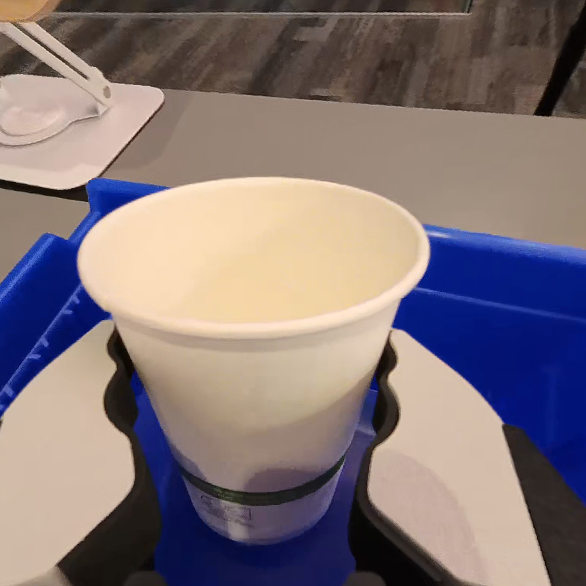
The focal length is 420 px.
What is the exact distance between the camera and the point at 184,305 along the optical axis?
0.138 m

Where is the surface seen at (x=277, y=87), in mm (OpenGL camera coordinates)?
(-90, 872, -2026)

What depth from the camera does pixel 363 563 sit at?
0.070 meters

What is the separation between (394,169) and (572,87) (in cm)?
189.4

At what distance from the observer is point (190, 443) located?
109 mm

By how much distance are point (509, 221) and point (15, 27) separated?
0.365 metres

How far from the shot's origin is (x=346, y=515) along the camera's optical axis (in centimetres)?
18.0

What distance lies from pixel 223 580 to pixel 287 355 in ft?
0.463

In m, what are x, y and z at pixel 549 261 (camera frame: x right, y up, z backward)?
(0.082, 0.008, -0.147)

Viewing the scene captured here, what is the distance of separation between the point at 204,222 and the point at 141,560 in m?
0.105

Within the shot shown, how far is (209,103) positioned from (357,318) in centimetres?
41.0

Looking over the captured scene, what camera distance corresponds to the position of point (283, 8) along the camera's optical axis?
263.2cm

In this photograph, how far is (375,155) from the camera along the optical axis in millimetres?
368

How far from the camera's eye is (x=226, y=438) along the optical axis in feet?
0.335

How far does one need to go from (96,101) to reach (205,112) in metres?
0.103

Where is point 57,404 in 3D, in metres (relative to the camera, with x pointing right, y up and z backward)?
(-0.051, -0.025, -0.083)

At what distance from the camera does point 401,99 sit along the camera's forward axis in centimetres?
187.9

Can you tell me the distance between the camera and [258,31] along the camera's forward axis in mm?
2452
